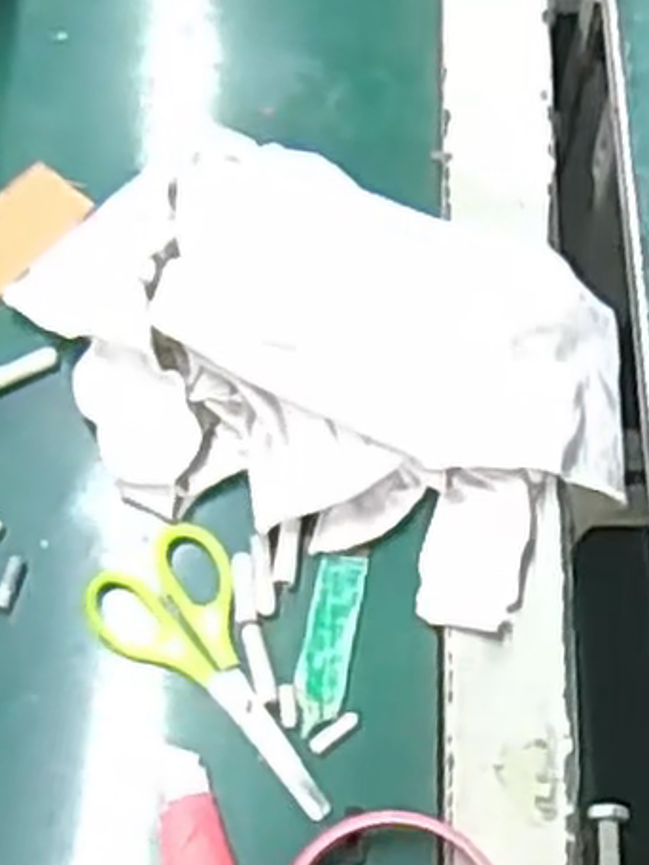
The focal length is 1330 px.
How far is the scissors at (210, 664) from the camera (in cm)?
52.5
